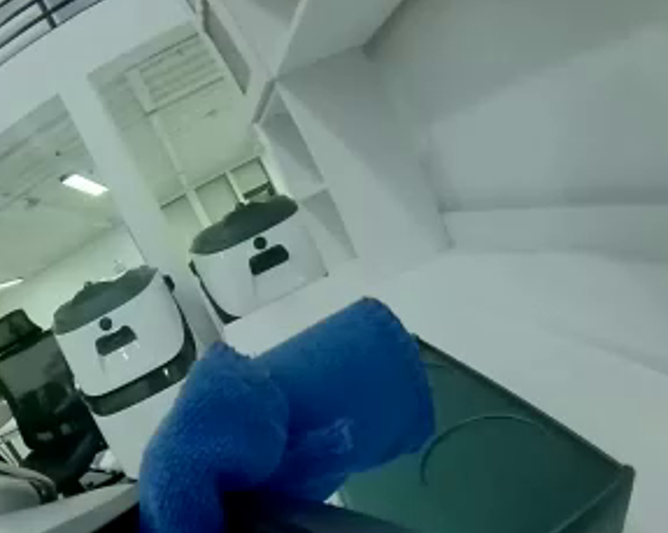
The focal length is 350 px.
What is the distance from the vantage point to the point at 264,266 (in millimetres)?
1396

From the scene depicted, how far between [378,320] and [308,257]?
134.3 cm

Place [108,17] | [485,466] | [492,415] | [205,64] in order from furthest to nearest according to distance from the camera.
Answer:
[205,64] → [108,17] → [492,415] → [485,466]

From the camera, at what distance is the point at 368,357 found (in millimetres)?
105

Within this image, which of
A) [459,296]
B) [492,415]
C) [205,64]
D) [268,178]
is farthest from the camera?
[268,178]

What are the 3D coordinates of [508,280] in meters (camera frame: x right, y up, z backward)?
(0.281, -0.017, -0.591)

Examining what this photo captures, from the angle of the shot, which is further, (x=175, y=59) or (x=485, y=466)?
(x=175, y=59)

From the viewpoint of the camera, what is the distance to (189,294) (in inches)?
77.78

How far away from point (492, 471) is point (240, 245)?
1278 mm

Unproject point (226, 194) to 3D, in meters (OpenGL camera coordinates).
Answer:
(-1.196, 0.868, -4.001)

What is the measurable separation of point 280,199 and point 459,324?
1.07 m

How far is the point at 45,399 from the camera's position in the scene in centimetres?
126.2

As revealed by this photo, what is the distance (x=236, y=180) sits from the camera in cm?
402.2

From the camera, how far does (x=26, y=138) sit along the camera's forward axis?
177.5 cm

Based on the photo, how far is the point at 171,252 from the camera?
6.386 ft

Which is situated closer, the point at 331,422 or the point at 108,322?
the point at 331,422

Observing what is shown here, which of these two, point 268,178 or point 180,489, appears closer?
point 180,489

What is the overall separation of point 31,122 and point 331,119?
2.16 metres

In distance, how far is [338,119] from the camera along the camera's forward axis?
0.79 metres

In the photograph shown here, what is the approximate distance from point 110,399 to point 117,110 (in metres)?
2.51

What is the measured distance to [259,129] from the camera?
100.7 cm

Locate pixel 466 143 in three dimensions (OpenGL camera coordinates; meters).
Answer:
(0.275, 0.246, -0.747)

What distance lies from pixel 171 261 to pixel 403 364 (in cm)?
207.9
